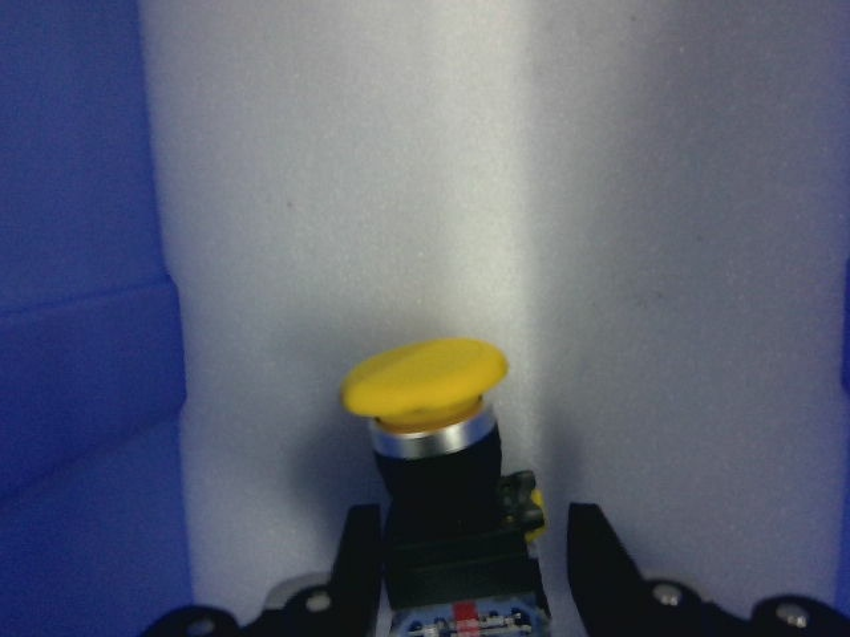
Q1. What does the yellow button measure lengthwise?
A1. 0.038 m

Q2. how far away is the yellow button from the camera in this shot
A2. 0.134 m

